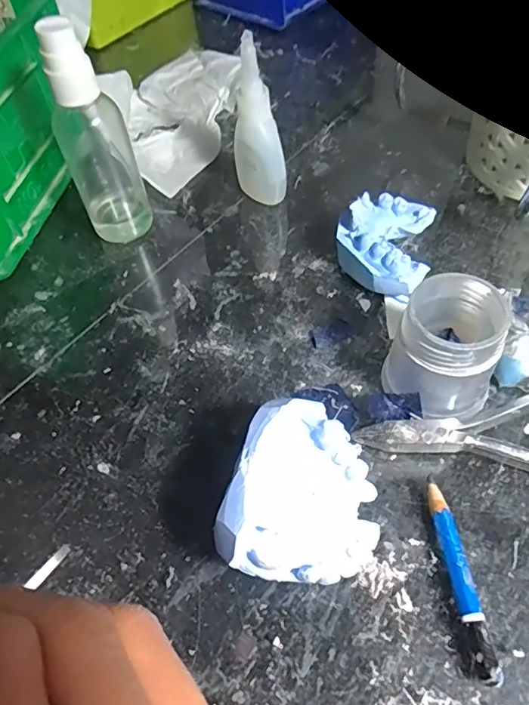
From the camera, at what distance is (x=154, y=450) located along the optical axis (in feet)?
0.736

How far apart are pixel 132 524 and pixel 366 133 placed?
27.9cm

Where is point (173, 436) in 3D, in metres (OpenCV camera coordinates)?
(-0.040, 0.037, 0.227)

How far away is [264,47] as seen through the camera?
1.373 ft

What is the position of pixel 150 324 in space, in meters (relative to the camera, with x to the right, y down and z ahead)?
(-0.057, -0.014, 0.264)

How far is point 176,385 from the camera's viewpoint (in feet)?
0.792

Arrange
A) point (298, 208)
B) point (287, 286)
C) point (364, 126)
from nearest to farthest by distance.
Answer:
1. point (287, 286)
2. point (298, 208)
3. point (364, 126)

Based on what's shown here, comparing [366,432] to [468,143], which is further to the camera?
[468,143]

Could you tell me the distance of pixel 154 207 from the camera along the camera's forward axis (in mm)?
307

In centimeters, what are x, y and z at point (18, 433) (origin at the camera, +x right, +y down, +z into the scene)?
(-10.9, 3.6, 23.1)

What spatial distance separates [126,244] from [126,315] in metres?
0.055

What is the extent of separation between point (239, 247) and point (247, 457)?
14.8cm

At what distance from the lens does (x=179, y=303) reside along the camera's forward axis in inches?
10.63

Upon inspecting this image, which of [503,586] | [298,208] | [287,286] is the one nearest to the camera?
[503,586]

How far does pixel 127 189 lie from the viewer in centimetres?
29.5

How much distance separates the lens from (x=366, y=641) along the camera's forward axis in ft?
0.584

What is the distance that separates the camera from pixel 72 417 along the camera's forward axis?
234 mm

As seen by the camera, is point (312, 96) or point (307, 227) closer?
point (307, 227)

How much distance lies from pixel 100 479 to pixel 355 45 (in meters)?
0.378

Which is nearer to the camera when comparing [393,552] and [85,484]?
[393,552]

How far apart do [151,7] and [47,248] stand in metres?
0.288

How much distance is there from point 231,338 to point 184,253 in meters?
0.069

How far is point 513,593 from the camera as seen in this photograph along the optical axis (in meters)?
0.182
